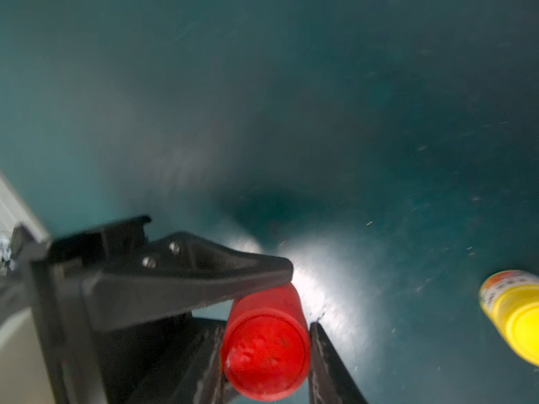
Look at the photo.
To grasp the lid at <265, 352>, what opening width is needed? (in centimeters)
2.9
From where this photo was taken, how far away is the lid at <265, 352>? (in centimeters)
8.1
